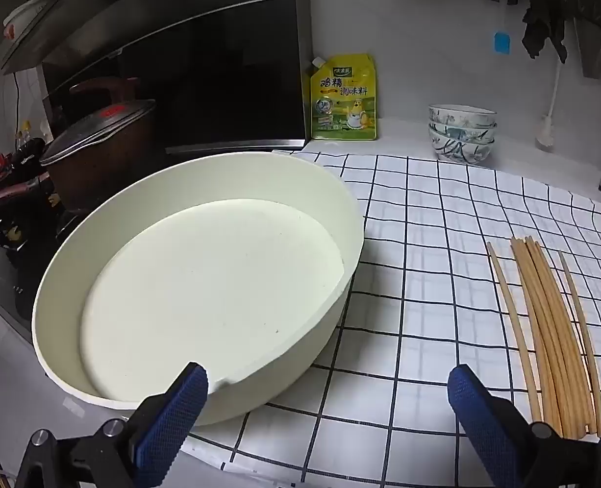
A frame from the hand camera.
Input: Depth-wise, the surface at (488, 204) or the surface at (407, 345): which comes first?
Output: The surface at (407, 345)
Input: the surface at (388, 178) vs the surface at (378, 436), which is further away
Output: The surface at (388, 178)
Input: I'm trying to tell which is farther from the camera, the surface at (296, 171) or the surface at (498, 348).
Output: The surface at (296, 171)
Input: What's the distance from my viewpoint to the surface at (108, 144)? [inches] Round it.
Output: 12 in
